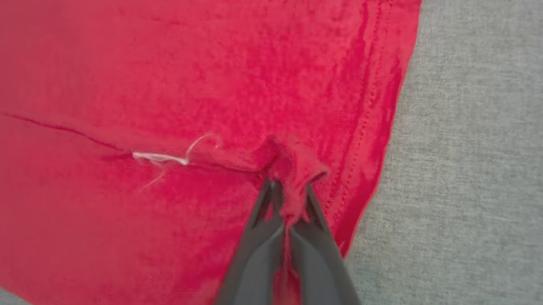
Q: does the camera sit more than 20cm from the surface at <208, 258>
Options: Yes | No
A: No
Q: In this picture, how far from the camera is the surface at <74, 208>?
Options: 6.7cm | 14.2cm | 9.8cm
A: 14.2cm
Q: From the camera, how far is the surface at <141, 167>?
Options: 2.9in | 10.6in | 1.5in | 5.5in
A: 5.5in
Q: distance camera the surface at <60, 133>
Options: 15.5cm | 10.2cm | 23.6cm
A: 15.5cm
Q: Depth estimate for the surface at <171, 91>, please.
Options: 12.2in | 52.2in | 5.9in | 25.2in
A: 5.9in
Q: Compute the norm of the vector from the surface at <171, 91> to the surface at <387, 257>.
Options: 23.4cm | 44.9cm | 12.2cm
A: 12.2cm
